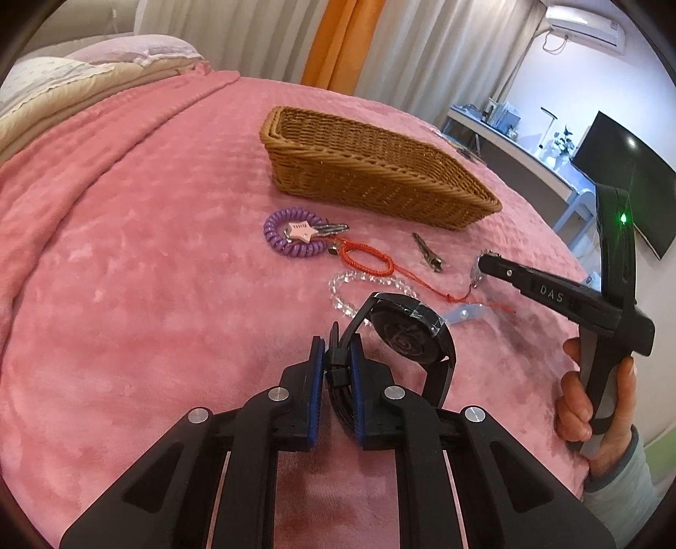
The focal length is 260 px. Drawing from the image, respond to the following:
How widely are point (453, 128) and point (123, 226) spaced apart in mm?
2525

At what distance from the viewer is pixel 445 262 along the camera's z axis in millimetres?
245

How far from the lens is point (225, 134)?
1.064 ft

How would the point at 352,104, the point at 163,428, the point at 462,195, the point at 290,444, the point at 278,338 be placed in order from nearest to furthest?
1. the point at 290,444
2. the point at 163,428
3. the point at 278,338
4. the point at 462,195
5. the point at 352,104

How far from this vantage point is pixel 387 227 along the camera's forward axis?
259 millimetres

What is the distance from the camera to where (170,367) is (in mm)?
108

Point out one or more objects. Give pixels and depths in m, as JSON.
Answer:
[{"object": "black wristwatch", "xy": [411, 333], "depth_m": 0.119}, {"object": "pale blue clip", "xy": [467, 315], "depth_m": 0.189}]

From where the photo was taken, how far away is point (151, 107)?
1.135 feet

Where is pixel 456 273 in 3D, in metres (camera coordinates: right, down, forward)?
(0.118, -0.007, 0.242)

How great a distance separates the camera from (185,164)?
0.240 metres

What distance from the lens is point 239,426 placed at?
0.063 m

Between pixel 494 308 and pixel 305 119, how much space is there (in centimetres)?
33.8

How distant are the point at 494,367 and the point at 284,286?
6.74 inches

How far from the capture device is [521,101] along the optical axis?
4.864 ft

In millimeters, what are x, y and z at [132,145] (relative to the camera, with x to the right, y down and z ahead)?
(-286, -187, 240)

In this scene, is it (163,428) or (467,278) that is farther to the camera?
(467,278)

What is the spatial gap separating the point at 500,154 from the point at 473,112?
1.426 feet

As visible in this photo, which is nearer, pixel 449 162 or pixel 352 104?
pixel 449 162
